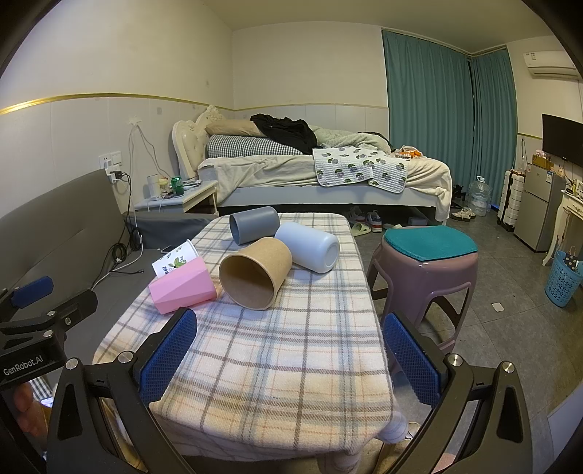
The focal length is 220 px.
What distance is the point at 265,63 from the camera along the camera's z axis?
7.303 ft

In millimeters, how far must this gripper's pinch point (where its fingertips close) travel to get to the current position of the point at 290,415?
130

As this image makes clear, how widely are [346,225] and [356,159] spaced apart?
106.1 cm

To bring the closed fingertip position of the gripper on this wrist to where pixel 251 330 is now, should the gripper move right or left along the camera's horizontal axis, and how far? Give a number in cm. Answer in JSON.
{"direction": "left", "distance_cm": 5.2}

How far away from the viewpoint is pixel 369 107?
95.13 inches

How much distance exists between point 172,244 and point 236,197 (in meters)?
0.76

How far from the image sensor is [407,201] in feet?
4.82

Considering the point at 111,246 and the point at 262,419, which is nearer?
the point at 262,419

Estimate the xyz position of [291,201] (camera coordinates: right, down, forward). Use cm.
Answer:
(0.5, -30.5, 154.7)

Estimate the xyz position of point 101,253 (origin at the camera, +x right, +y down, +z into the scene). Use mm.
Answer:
(-815, 38, 712)

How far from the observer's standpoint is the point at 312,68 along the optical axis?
2.24 meters

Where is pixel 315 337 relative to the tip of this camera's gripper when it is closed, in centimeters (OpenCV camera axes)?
(2.8, 7.6, 12.9)

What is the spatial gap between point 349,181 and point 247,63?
234.4 centimetres

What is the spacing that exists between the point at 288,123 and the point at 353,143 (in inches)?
22.28

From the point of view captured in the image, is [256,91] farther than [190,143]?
Yes

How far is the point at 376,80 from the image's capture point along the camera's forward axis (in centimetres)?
222.1

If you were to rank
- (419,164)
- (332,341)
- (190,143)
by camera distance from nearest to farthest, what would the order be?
(332,341), (419,164), (190,143)

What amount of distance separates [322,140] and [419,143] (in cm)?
176.2

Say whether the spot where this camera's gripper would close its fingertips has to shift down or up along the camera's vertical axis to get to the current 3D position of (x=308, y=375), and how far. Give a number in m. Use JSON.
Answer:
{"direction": "down", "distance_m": 0.101}

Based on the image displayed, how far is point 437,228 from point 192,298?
2.320 feet

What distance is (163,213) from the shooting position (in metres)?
0.95

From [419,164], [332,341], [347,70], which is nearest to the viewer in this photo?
[332,341]

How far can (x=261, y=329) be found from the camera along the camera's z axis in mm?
274

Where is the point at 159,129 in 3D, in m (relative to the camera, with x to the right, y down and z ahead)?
(-0.931, -0.814, 1.236)

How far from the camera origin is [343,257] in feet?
1.38

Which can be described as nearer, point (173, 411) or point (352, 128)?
point (173, 411)

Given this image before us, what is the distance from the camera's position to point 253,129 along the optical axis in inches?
66.23
